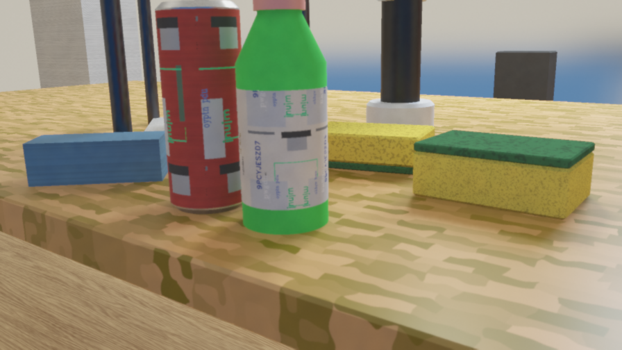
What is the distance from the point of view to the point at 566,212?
0.342 meters

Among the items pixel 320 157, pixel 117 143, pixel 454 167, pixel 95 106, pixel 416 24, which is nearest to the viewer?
pixel 320 157

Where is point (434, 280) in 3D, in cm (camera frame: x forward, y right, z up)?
(26.3, 5.8, -4.9)

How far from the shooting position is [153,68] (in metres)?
0.749

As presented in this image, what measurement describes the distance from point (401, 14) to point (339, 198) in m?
0.312

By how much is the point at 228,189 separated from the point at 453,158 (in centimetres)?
15.1

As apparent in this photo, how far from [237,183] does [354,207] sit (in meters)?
0.079

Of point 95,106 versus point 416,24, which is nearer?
point 416,24

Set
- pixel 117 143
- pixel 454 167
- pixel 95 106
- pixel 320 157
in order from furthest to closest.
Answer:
pixel 95 106
pixel 117 143
pixel 454 167
pixel 320 157

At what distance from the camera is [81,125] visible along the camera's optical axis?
2.532 feet

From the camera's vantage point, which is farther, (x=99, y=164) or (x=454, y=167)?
(x=99, y=164)

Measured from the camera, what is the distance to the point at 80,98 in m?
1.125

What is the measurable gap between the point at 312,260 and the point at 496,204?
5.64 inches

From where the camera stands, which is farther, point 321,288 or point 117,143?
point 117,143

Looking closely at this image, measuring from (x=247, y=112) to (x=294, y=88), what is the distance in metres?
0.031

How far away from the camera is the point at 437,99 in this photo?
0.991m

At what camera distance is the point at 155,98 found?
2.488ft

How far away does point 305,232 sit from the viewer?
0.331 metres

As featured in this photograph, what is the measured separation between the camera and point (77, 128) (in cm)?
74.8

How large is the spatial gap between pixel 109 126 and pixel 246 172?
0.494 meters

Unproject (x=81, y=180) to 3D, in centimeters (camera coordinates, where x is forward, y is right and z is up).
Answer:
(45.2, -18.3, -0.5)

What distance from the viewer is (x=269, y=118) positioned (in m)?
0.313

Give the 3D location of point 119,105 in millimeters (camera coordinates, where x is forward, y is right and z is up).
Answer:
(492, -167, 61)
